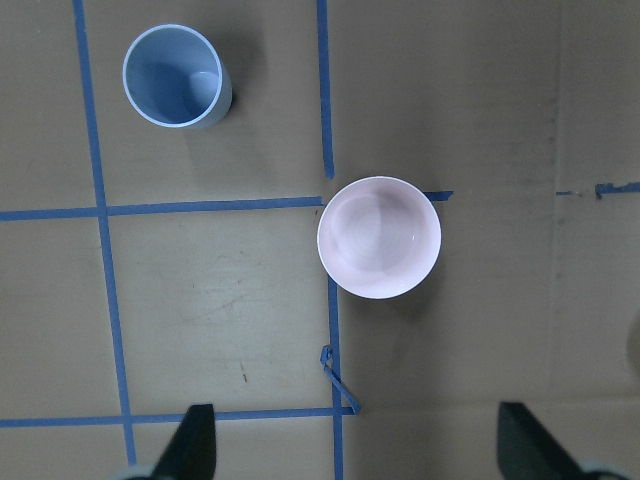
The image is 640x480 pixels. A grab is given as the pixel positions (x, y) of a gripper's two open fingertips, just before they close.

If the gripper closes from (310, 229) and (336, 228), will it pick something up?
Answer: Yes

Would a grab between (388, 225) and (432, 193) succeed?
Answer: Yes

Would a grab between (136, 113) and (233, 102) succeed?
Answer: Yes

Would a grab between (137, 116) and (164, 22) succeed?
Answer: Yes

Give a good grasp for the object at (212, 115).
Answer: [[157, 128], [204, 32]]

